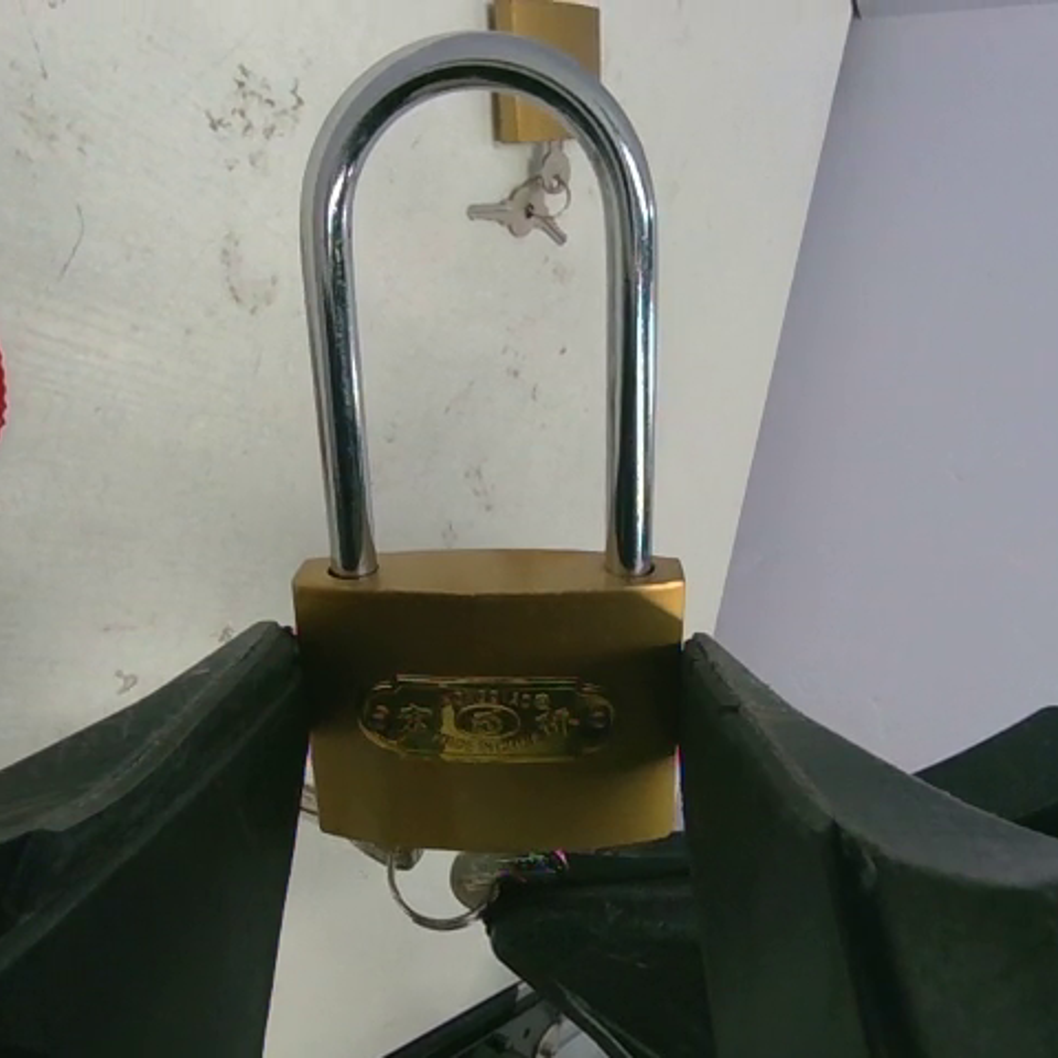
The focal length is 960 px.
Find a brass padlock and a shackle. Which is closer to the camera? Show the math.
Brass padlock: pixel (490, 660), depth ≈ 13.5 cm
Shackle: pixel (466, 60), depth ≈ 11.3 cm
Compare the depths: 11.3 < 13.5
Closer to the camera: shackle
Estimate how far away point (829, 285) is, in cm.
76.2
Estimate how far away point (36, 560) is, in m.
0.245
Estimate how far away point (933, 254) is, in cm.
72.9
